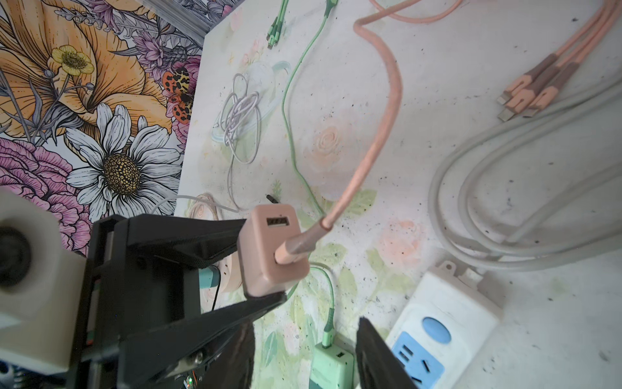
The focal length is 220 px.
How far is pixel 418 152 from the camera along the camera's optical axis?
213mm

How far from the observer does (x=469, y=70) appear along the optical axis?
0.19 meters

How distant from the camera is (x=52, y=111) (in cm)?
50.0

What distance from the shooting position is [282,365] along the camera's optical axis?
301 mm

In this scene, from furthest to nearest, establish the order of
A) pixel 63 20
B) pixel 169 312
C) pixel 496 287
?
pixel 63 20 > pixel 496 287 > pixel 169 312

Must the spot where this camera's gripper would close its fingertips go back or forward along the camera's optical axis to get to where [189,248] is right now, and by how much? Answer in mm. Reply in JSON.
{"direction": "forward", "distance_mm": 55}

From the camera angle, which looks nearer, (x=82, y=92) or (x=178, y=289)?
(x=178, y=289)

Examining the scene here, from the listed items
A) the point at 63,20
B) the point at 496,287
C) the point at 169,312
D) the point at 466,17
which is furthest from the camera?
the point at 63,20

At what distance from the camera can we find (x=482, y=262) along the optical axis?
0.546 feet

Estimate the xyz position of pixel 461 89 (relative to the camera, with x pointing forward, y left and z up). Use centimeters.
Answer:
(19.5, -14.1, 9.7)

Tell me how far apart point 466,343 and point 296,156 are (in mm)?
270

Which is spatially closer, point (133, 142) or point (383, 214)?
point (383, 214)

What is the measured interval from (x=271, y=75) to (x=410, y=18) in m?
0.24

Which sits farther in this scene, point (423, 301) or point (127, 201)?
point (127, 201)

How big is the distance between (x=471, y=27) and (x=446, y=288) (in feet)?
0.70

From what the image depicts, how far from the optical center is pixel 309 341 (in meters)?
0.28

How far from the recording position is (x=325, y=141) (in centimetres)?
29.4

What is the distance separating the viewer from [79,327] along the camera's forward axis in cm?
11.1

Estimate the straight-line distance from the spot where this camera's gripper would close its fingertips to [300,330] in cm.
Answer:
21.9

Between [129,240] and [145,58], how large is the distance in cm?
71.3

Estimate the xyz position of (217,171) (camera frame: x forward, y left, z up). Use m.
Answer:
(0.493, 0.197, 0.071)

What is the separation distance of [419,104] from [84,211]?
767mm

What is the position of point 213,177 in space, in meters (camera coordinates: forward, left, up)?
(0.506, 0.212, 0.060)

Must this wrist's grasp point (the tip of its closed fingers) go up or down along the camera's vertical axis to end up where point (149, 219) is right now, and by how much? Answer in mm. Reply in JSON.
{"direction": "up", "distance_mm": 43}

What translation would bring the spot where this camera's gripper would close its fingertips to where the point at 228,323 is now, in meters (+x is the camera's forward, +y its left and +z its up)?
(0.020, 0.039, -0.007)

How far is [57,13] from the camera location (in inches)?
19.23

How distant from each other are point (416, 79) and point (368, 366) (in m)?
0.24
